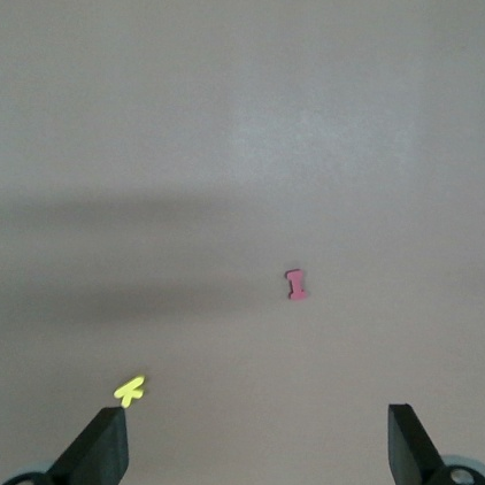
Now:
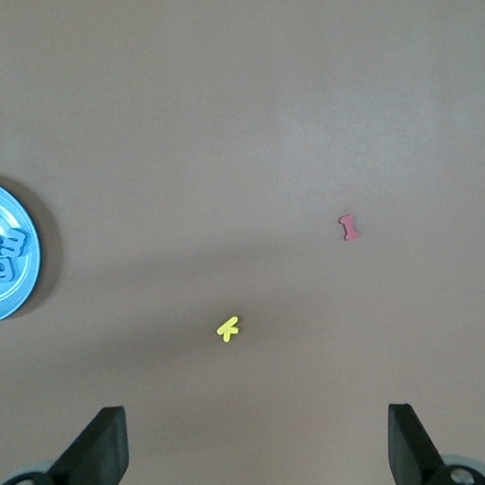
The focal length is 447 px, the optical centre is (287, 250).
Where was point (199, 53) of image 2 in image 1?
[130, 29]
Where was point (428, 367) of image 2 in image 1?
[363, 452]
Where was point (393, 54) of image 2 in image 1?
[381, 80]
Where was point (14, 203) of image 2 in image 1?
out of view
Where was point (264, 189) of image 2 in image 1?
[196, 222]
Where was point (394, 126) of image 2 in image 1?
[369, 169]
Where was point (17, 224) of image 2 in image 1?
out of view
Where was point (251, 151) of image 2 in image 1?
[184, 171]
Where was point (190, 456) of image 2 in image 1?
out of view
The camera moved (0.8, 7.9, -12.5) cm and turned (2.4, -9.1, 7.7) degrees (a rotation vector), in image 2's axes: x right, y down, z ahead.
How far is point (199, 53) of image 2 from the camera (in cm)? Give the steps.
In image 1: (130, 29)
Lens distortion: small
Corrected for the turn = (130, 29) rotated by (-2.4, 9.1, -7.7) degrees = (183, 78)
Parallax in y = 78 - 53 = 25 px
Pixels from centre = 78 - 250 = -172 px
Depth = (focal length * move down - pixels from centre * move ahead) / parallax = (447 * 7.9 - (-172) * (-12.5)) / 25 = (3531.3 - 2150) / 25 = 1381.3 / 25 = 55.3 cm
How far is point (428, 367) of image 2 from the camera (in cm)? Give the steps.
In image 1: (363, 452)
Lens distortion: small
Corrected for the turn = (363, 452) rotated by (-2.4, 9.1, -7.7) degrees = (471, 467)
Parallax in y = 467 - 367 = 100 px
Pixels from centre = 467 - 250 = 217 px
Depth = (focal length * move down - pixels from centre * move ahead) / parallax = (447 * 7.9 - 217 * (-12.5)) / 100 = (3531.3 - (-2712.5)) / 100 = 6243.8 / 100 = 62.4 cm
